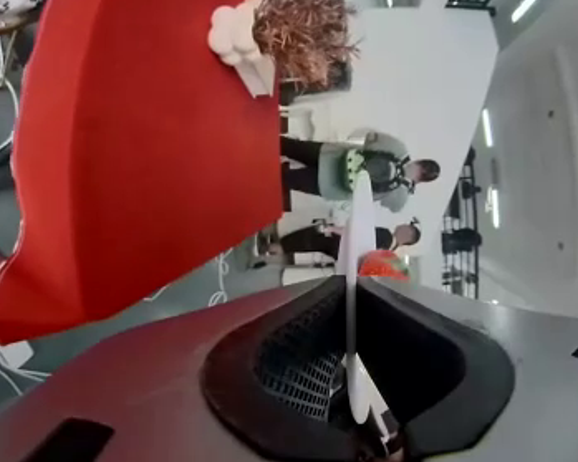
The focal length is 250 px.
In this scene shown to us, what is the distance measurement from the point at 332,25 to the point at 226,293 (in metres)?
1.976

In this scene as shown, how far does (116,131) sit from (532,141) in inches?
241.72

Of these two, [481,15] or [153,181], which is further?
[481,15]

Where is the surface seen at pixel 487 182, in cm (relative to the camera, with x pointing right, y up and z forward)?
(429.7, 81.3, 434.5)

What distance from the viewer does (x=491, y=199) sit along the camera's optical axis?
4.413 m

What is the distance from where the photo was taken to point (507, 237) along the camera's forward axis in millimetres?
4589

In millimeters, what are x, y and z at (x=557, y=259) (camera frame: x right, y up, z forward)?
(5111, -1004, 3380)

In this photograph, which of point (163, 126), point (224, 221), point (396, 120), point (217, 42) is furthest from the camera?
point (396, 120)

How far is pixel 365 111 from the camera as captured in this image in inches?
116.50

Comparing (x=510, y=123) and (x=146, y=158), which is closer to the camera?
(x=146, y=158)

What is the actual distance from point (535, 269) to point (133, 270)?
650.7 cm

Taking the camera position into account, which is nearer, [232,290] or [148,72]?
[148,72]

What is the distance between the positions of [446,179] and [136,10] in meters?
3.683

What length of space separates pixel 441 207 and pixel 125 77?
3.679 m

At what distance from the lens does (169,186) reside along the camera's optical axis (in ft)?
1.042

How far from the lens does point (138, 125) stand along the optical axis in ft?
0.813

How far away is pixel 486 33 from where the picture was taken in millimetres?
2330

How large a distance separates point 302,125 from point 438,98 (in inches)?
79.05

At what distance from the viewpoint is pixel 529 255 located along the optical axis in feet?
13.281

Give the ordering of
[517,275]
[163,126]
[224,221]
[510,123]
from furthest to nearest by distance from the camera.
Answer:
1. [517,275]
2. [510,123]
3. [224,221]
4. [163,126]

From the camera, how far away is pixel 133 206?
0.260 m

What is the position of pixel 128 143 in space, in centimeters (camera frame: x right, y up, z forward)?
(-17.2, 8.0, 24.0)

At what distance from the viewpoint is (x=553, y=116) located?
2722mm
